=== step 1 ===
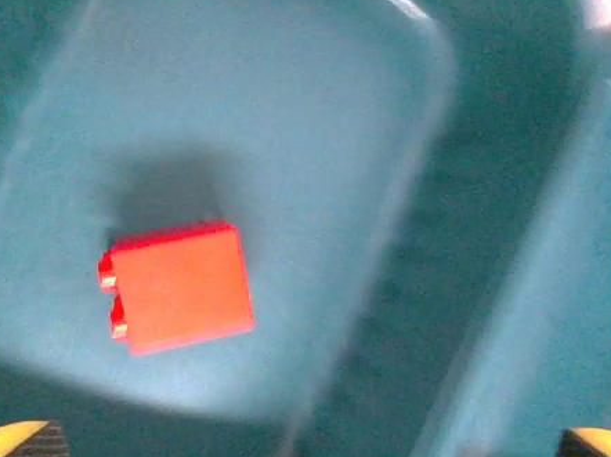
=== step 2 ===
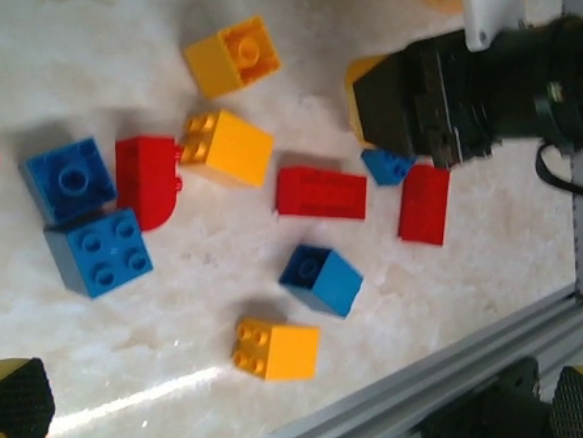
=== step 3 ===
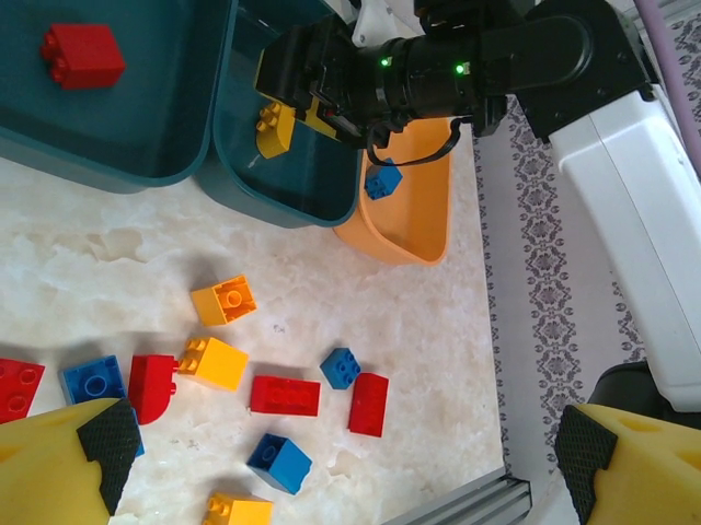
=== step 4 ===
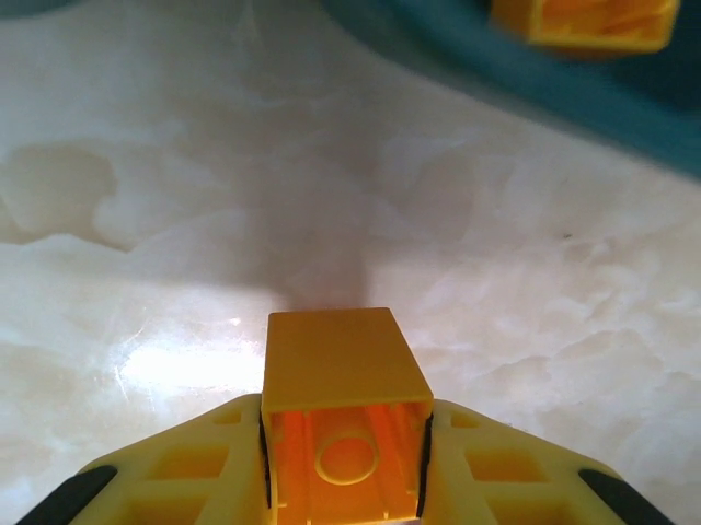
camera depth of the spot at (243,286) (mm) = 123
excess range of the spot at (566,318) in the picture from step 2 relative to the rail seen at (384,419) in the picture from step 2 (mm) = 221
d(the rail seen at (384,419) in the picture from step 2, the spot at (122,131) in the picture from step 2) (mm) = 302
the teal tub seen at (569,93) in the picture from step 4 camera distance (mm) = 117
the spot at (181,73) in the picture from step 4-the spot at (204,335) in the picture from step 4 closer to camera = spot at (181,73) in the picture from step 4
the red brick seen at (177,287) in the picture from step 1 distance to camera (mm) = 165
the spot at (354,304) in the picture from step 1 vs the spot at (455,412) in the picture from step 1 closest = spot at (455,412) in the picture from step 1
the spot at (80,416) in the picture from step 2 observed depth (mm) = 263
